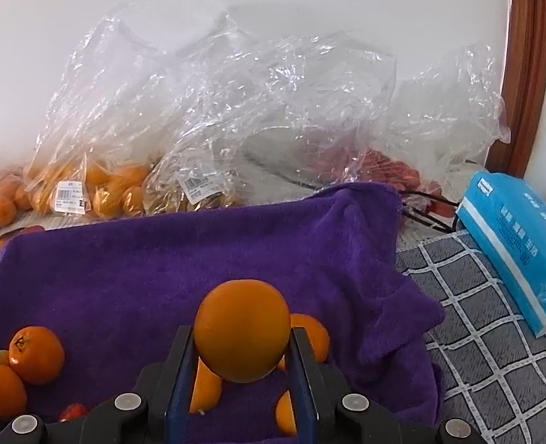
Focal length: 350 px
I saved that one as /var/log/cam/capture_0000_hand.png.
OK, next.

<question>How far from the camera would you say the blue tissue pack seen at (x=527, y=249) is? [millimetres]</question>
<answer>231 millimetres</answer>
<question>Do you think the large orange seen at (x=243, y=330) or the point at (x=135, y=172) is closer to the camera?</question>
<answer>The large orange seen at (x=243, y=330)</answer>
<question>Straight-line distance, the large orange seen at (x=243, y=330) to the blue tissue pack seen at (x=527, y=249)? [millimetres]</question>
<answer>259 millimetres</answer>
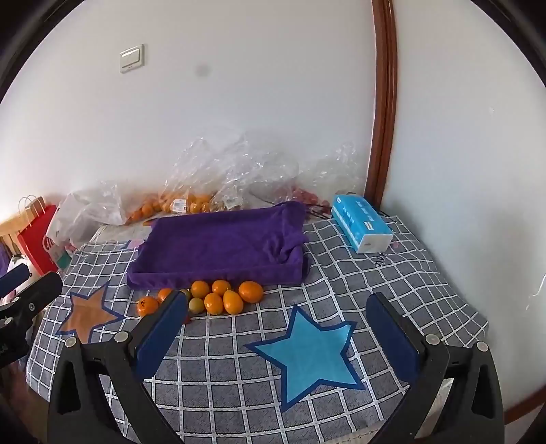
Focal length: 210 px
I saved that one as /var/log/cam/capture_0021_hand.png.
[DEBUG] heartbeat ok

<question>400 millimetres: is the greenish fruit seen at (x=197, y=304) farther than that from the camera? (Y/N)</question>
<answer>N</answer>
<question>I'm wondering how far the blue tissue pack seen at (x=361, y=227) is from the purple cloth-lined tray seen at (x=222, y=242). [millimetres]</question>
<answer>305 millimetres</answer>
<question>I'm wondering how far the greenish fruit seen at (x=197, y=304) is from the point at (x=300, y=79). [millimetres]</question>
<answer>635 millimetres</answer>
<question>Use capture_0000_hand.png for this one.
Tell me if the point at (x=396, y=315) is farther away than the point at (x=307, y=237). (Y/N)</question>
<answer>N</answer>
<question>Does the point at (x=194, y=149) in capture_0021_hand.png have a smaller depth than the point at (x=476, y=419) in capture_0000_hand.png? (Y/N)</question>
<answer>N</answer>
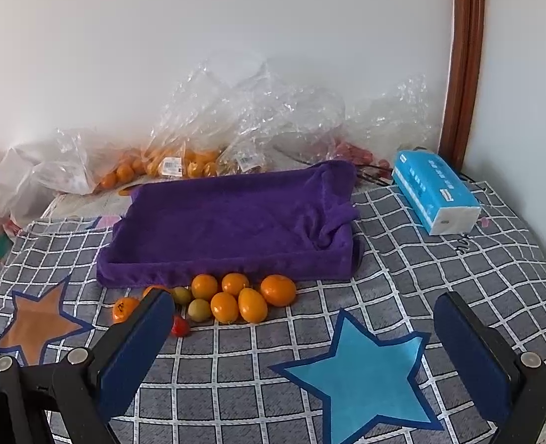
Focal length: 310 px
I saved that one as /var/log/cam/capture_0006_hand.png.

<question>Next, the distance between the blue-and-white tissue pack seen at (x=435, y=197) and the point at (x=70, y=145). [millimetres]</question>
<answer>623 millimetres</answer>
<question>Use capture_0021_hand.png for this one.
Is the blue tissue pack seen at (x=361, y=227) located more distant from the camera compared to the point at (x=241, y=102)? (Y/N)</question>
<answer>N</answer>
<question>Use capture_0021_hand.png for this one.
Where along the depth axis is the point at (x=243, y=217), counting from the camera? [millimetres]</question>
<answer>521 millimetres</answer>
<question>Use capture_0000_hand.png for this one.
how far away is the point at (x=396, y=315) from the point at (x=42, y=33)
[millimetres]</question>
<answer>493 millimetres</answer>
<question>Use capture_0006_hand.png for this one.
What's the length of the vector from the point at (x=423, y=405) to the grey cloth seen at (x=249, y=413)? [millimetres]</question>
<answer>166 millimetres</answer>
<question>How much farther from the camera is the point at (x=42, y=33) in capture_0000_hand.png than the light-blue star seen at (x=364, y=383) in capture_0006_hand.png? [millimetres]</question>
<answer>60 millimetres</answer>
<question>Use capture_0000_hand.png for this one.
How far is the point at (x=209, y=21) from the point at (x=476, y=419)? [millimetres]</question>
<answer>462 millimetres</answer>
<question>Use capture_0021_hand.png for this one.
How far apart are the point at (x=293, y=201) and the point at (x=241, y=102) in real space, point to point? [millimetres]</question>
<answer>333 millimetres</answer>
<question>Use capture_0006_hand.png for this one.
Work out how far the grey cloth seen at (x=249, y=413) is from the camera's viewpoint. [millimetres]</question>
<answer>249 millimetres</answer>
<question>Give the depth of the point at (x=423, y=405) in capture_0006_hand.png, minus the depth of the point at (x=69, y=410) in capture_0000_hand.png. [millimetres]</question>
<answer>71 millimetres</answer>
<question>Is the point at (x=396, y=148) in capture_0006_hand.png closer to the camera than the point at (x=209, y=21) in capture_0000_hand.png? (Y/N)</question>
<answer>N</answer>
